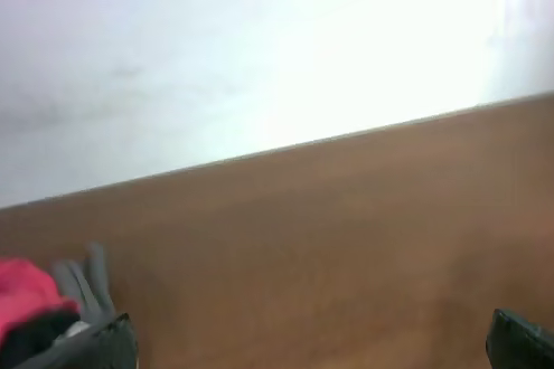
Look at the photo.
lateral correction for the red cloth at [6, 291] = 21.8 centimeters to the left
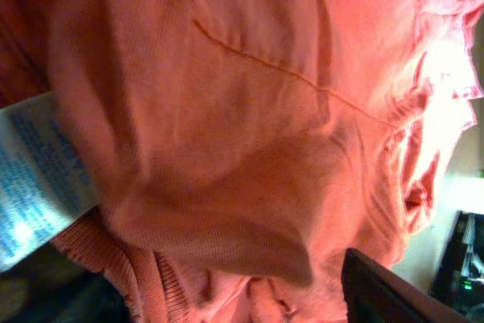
lateral correction for the white care label = 5.3 centimeters to the left
